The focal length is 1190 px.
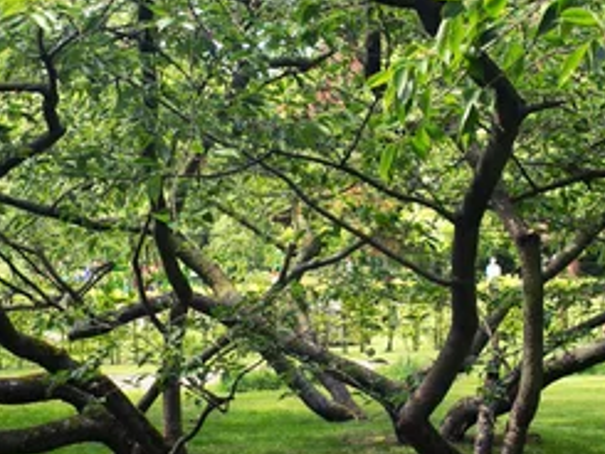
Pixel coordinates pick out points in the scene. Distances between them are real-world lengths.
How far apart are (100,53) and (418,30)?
2787mm

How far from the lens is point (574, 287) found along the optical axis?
11.4 m

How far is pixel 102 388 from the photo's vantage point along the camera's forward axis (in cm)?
1347

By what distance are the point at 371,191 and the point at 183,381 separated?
8.49 ft

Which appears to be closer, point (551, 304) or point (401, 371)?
point (551, 304)

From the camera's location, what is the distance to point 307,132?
24.8ft

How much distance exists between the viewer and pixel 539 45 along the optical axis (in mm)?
5956

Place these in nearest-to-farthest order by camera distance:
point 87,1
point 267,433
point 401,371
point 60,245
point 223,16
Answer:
point 87,1, point 223,16, point 60,245, point 267,433, point 401,371

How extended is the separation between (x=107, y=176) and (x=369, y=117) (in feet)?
6.16

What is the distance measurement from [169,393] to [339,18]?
7968mm

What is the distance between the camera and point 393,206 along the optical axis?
417 inches

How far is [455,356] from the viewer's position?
8835mm

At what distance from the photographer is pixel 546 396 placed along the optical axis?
2085cm

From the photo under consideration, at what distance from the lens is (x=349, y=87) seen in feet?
33.0

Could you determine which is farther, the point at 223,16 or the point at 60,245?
the point at 60,245

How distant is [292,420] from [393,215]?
9.24m

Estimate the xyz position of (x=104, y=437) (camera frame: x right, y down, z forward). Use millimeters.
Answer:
(-2300, 2459, 13832)

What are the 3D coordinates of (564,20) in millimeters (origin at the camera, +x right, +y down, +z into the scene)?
(823, -648, 3766)

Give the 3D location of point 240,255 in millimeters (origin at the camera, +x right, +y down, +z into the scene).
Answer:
(-810, 374, 15633)

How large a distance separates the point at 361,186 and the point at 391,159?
5.40 metres

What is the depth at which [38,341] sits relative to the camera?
12.7m

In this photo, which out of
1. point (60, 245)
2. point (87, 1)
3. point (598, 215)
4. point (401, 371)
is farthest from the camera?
point (401, 371)
